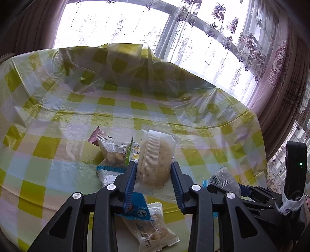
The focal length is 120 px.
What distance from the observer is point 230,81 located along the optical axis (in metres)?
0.771

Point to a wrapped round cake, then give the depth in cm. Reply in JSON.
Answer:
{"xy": [155, 159], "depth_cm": 11.8}

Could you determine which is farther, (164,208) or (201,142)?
(201,142)

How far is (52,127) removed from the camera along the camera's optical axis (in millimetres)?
206

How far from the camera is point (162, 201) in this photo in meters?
0.174

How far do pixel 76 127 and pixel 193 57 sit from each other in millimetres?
803

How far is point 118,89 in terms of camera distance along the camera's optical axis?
1.465 feet

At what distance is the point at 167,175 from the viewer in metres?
0.112

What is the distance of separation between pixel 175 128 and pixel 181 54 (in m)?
0.592

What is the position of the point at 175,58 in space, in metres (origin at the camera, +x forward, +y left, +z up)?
(0.654, -0.151, 0.489)

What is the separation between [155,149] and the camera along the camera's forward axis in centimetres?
12.5

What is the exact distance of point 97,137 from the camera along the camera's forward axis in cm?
18.6

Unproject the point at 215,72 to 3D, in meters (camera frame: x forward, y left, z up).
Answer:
(0.732, -0.483, 0.471)

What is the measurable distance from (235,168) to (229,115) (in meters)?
0.249

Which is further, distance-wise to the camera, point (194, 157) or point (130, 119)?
point (130, 119)

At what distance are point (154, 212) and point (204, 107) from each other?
1.547 ft

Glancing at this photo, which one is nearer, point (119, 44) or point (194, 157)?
point (194, 157)

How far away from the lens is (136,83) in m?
0.485
